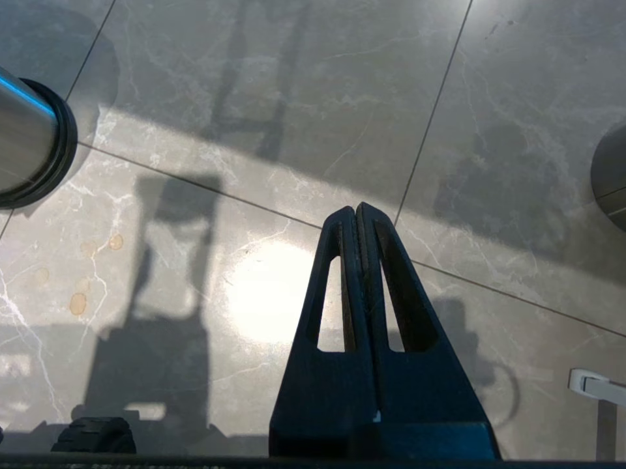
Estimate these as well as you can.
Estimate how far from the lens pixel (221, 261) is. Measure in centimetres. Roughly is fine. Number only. 67
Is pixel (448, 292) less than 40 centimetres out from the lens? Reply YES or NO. NO
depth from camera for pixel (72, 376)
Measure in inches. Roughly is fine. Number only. 26
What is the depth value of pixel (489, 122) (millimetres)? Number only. 681
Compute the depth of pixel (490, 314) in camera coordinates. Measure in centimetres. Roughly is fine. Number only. 63
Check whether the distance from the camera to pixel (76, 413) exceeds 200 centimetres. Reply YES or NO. NO
